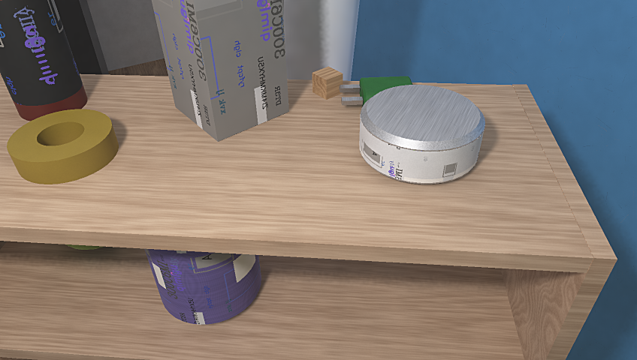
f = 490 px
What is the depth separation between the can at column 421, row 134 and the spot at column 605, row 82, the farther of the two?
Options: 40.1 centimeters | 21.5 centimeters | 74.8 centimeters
21.5 centimeters
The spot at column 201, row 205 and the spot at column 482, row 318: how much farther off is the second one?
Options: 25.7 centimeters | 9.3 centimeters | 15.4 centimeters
9.3 centimeters
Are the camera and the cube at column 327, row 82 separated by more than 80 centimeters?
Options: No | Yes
No
